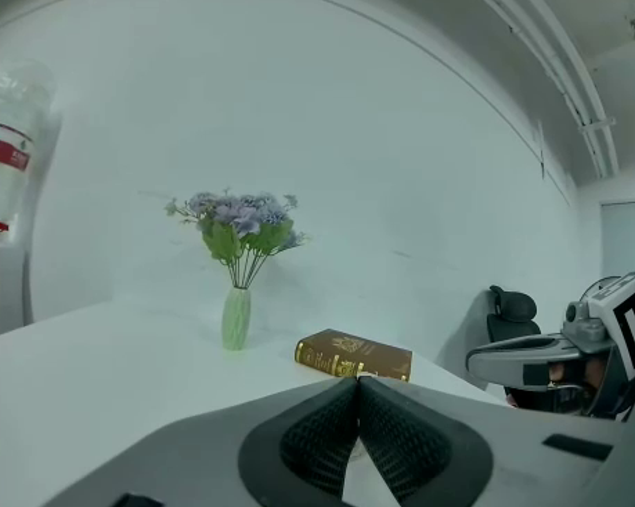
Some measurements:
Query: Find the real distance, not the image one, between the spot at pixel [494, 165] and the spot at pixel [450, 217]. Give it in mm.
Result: 544 mm
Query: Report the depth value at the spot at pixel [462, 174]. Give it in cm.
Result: 79.3 cm
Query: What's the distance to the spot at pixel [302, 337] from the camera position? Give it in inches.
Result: 22.4 in
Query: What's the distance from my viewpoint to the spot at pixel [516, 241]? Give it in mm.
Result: 892 mm
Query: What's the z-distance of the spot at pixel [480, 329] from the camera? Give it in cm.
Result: 79.3 cm
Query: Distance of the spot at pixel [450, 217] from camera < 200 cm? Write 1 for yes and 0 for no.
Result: 1
